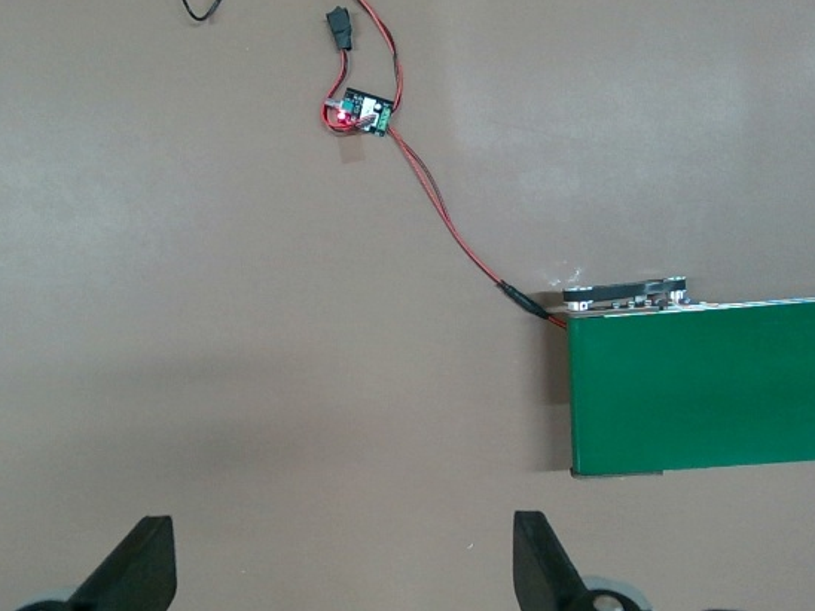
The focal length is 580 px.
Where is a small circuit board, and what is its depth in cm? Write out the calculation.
Location: (357, 103)
Edges: (341, 104), (389, 120)
Size in pixels = √((389 - 341)² + (120 - 104)²) = 51 px
Actual size ≈ 4.9 cm
Depth = focal length × actual size / size in pixels = 580 × 4.9 / 51 = 55.7 cm
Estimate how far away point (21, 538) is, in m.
0.64
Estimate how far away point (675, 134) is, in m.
0.56
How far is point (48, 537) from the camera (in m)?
0.64
